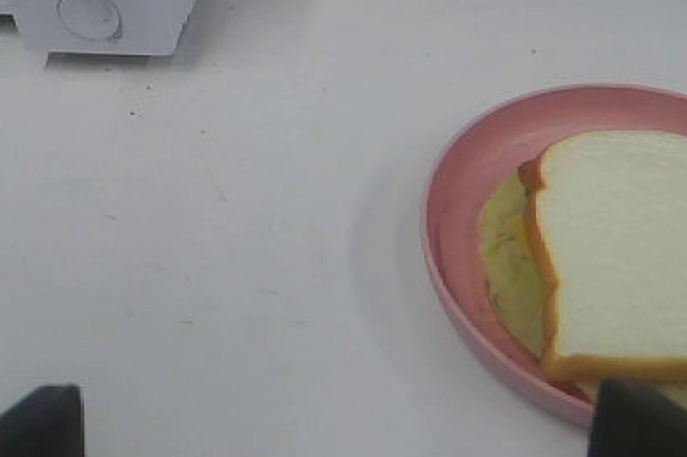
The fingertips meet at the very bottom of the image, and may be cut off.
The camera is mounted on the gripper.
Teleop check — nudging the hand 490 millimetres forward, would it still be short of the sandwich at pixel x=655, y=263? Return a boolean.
false

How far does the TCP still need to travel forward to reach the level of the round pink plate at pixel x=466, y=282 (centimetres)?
27.6 centimetres

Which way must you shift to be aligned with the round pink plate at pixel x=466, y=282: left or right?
right

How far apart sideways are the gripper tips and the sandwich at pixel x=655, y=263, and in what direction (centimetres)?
14.3 centimetres right

